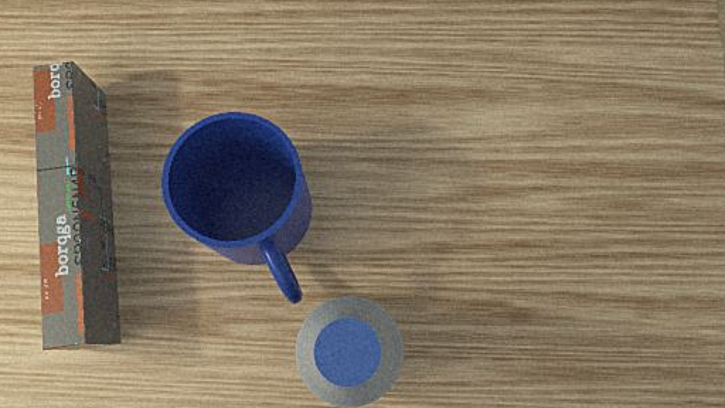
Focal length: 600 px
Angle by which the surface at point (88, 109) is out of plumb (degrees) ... 0 degrees
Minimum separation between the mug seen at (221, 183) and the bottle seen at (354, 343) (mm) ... 16 mm
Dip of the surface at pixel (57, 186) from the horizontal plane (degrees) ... 0 degrees
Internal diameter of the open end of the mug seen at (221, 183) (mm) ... 76 mm
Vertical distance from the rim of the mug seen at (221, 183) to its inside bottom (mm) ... 79 mm
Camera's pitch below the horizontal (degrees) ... 77 degrees
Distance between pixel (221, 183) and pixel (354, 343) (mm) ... 214 mm
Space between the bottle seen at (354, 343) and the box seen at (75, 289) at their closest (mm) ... 133 mm
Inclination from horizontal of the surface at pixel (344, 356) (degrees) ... 0 degrees
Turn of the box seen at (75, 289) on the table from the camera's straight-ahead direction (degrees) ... 9 degrees
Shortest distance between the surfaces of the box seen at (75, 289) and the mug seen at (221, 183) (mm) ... 61 mm
